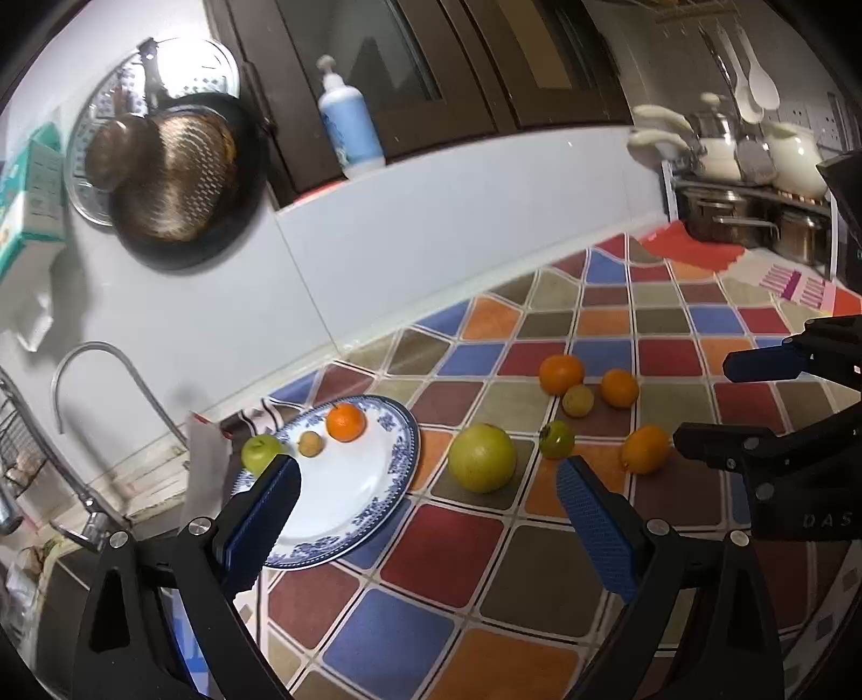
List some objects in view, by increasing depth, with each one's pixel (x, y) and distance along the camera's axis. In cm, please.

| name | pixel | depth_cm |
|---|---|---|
| orange fruit | [647, 448] | 17.9 |
| large yellow-green fruit | [482, 458] | 21.4 |
| small green fruit | [556, 439] | 22.3 |
| orange fruit | [619, 389] | 23.7 |
| small green fruit | [577, 401] | 24.9 |
| orange fruit | [558, 373] | 27.3 |
| blue and white plate | [348, 490] | 27.4 |
| small green fruit | [258, 452] | 29.9 |
| small brown round fruit | [310, 444] | 32.2 |
| orange fruit | [345, 422] | 32.3 |

